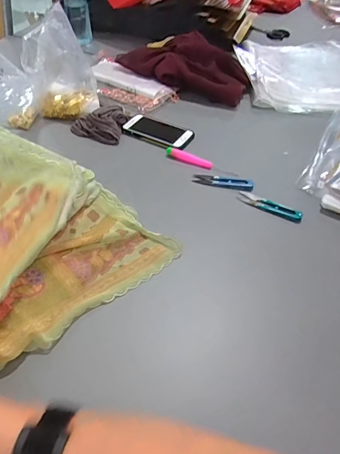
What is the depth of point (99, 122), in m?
0.737
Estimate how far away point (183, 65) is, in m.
0.826
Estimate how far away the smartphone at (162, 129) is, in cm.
75.2
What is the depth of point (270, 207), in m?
0.600
